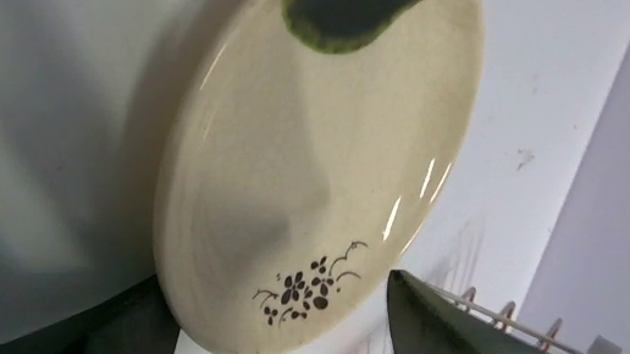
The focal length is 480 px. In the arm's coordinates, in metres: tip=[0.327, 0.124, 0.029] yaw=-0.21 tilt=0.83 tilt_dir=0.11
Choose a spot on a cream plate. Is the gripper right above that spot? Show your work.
Cream plate: pixel (326, 144)
Where the gripper would land: (246, 252)
Error right in the image ≈ 0.037 m
Error up in the image ≈ 0.026 m
Image right, in the arm's axes = (cos(yaw), sin(yaw)) = (cos(-0.21), sin(-0.21)) = (0.978, -0.208)
Image up, in the arm's axes = (-sin(yaw), cos(yaw)) = (0.208, 0.978)
Move = error right × image right + error up × image up = 0.037 × (0.978, -0.208) + 0.026 × (0.208, 0.978) = (0.042, 0.018) m
Target = tip + move = (0.327, 0.124) + (0.042, 0.018) = (0.369, 0.142) m
Distance to move = √(0.042² + 0.018²) = 0.046 m
Lined up (within 0.02 m)? 0.046 ≥ 0.02, so no
